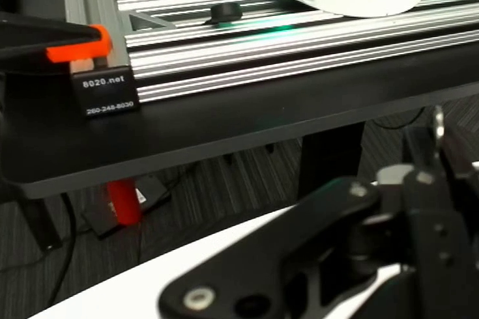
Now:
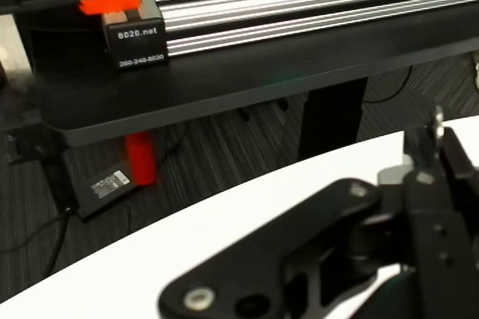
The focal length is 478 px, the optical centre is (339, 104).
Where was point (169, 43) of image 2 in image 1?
[140, 90]
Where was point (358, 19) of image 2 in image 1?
[341, 62]
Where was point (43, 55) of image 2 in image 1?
[15, 100]
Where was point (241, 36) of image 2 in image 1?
[217, 81]
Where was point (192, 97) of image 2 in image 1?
[158, 148]
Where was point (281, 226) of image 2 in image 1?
on the gripper
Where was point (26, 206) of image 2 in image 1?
hidden
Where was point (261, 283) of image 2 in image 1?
on the gripper
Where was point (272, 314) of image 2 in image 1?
on the gripper
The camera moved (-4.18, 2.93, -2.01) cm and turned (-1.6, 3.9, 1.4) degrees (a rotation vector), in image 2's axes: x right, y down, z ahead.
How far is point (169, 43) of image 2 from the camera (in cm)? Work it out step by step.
Same point in image 1: (140, 90)
Lens distortion: small
With the camera's turn undone = (140, 90) rotated by (1.6, -3.9, -1.4) degrees = (100, 81)
Parallax in x = 100 - 169 = -69 px
Pixels from centre = 100 - 339 = -239 px
Depth = (focal length * move right - pixels from centre * move ahead) / parallax = (478 * (-4.18) - (-239) * (-2.01)) / (-69) = (-1998.04 - 480.39) / (-69) = -2478.43 / (-69) = 35.9 cm
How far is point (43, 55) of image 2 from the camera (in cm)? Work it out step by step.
Same point in image 1: (15, 100)
Lens distortion: small
With the camera's turn undone = (15, 100) rotated by (1.6, -3.9, -1.4) degrees = (-35, 95)
Parallax in x = -35 - 43 = -78 px
Pixels from centre = -35 - 339 = -374 px
Depth = (focal length * move right - pixels from centre * move ahead) / parallax = (478 * (-4.18) - (-374) * (-2.01)) / (-78) = (-1998.04 - 751.74) / (-78) = -2749.78 / (-78) = 35.3 cm
